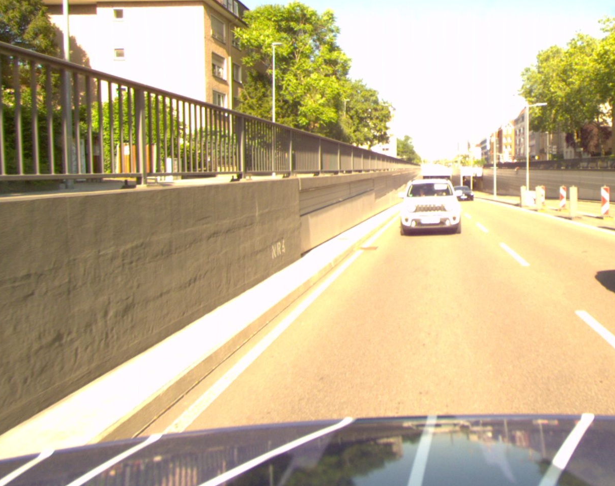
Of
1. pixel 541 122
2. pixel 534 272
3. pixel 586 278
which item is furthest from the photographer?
pixel 541 122

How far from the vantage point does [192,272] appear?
533 centimetres

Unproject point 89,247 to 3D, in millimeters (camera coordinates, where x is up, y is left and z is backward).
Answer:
(4, 1483, -3922)

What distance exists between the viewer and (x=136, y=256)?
4.47m

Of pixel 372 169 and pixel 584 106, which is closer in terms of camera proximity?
pixel 372 169

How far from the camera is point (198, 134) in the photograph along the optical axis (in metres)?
6.01

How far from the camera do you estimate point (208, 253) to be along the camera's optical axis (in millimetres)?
5702

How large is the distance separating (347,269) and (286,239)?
1771 millimetres

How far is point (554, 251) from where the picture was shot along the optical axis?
31.1 feet

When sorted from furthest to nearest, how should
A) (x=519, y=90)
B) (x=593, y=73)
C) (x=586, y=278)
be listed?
(x=519, y=90), (x=593, y=73), (x=586, y=278)

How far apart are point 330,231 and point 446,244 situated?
3.12m

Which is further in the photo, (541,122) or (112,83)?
(541,122)

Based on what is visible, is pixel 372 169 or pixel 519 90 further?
pixel 519 90

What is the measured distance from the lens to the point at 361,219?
16.4 metres

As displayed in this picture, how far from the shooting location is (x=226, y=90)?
37660mm

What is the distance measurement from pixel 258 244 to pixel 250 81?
34586 mm

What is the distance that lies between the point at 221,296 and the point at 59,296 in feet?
7.93

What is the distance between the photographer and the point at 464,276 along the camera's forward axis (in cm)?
784

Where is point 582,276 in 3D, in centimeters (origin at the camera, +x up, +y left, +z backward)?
(-62, -453, -687)

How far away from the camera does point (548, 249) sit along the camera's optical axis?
32.3 ft

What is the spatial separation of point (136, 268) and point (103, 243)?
0.48m

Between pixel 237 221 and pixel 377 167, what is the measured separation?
57.6ft

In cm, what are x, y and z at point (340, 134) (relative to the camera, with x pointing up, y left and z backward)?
(1242, -402, -5273)
